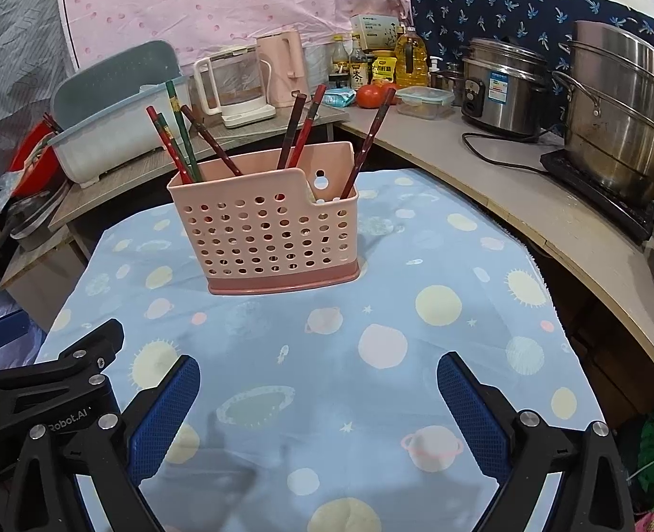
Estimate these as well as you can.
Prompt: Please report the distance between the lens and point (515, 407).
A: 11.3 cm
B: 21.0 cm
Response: B

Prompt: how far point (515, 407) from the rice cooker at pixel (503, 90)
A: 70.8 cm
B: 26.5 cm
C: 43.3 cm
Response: A

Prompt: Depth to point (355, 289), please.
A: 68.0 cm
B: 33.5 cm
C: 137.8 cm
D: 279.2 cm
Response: B

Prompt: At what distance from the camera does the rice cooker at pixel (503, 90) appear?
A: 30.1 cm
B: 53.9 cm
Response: B

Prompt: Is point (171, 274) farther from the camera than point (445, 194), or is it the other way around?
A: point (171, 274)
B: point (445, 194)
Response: B

